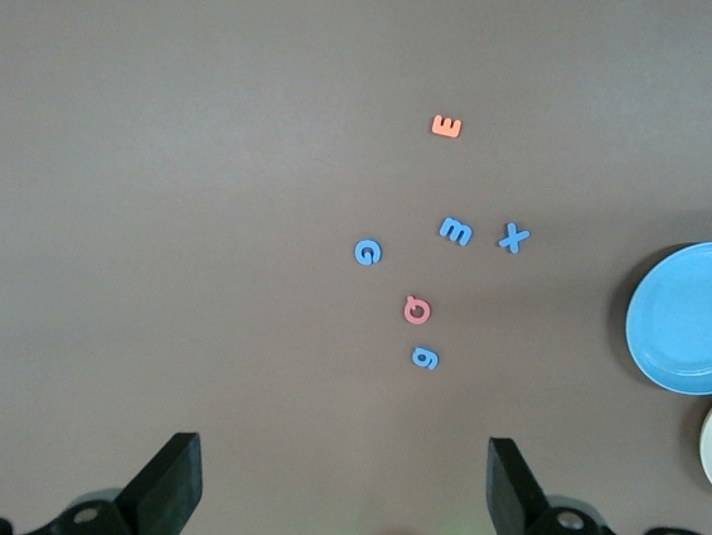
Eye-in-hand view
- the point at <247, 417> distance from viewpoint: 0.689 metres
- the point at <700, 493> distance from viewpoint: 0.653 metres
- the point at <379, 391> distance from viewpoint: 0.664 metres
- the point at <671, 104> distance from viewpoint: 0.562 metres
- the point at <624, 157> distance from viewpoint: 0.578 metres
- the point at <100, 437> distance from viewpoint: 0.715 metres
